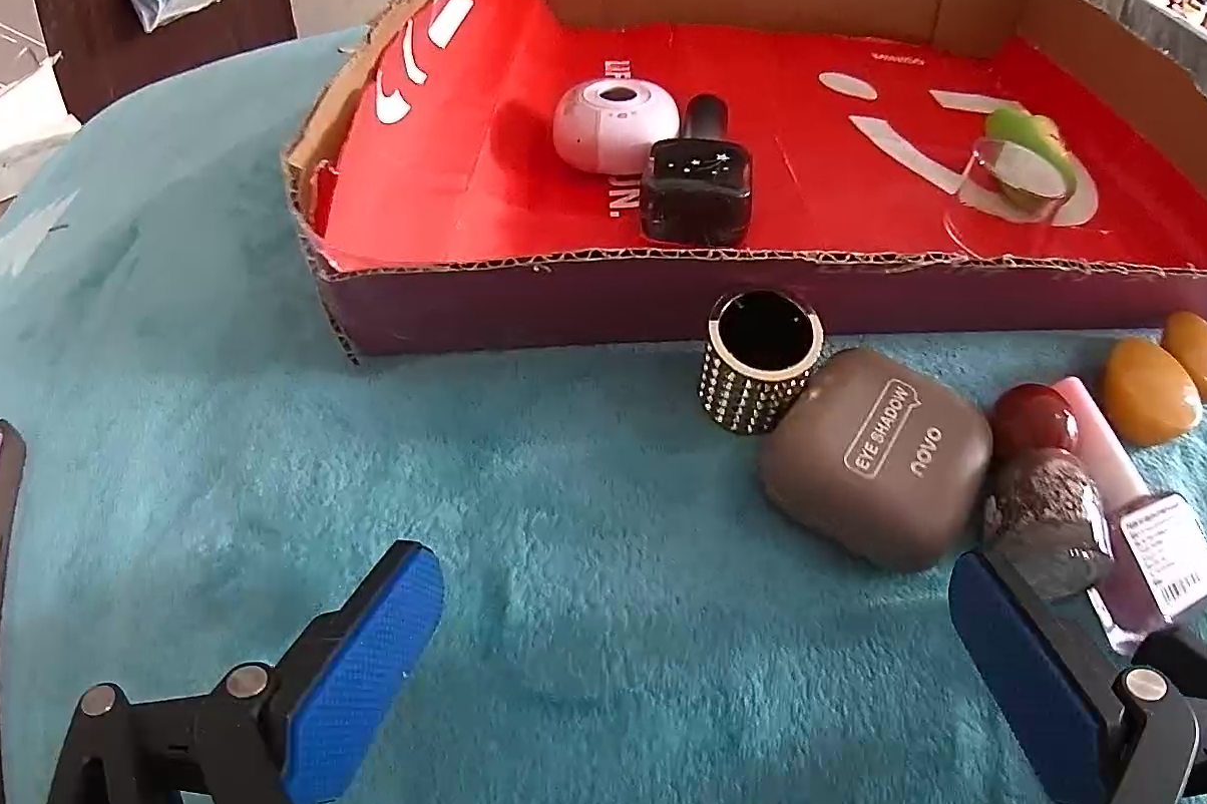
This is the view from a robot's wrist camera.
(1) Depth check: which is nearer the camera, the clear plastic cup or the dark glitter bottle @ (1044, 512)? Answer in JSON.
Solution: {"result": "dark glitter bottle"}
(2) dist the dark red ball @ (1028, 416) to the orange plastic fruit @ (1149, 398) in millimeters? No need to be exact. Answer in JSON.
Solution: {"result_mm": 57}
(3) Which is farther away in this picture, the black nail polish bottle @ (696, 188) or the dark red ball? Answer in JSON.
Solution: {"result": "black nail polish bottle"}
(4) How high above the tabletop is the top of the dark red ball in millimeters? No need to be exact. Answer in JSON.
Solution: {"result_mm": 21}
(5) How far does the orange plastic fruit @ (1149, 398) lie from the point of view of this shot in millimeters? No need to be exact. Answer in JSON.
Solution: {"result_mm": 151}
